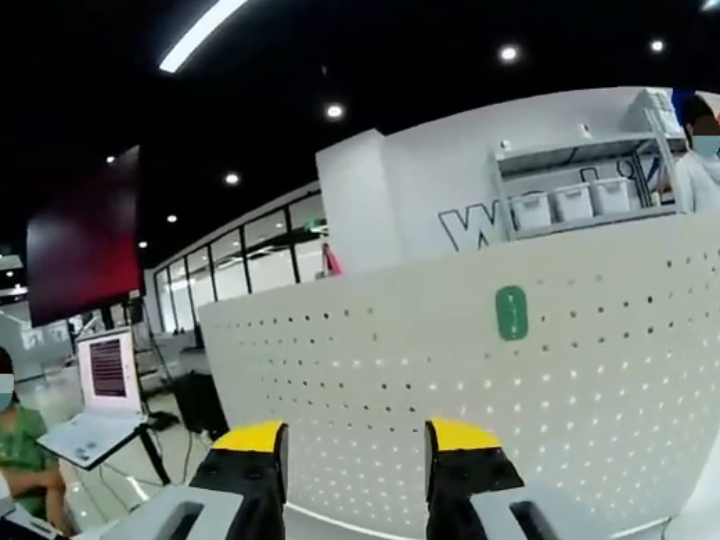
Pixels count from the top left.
lens-to-surface at (405, 231) distance = 272.3 cm
the surface at (295, 465) distance from the surface at (400, 384) = 23.4 cm
distance from the surface at (420, 345) to the surface at (128, 172) = 69.4 cm
farther one between the surface at (420, 345) and the surface at (283, 378) = The surface at (283, 378)
the surface at (400, 384) depth from viewpoint = 26.1 cm
closer one (the surface at (587, 317), the surface at (128, 172)) = The surface at (587, 317)
depth at the surface at (295, 465) = 34.7 cm
range the surface at (283, 378) to the surface at (405, 231) = 249.0 cm
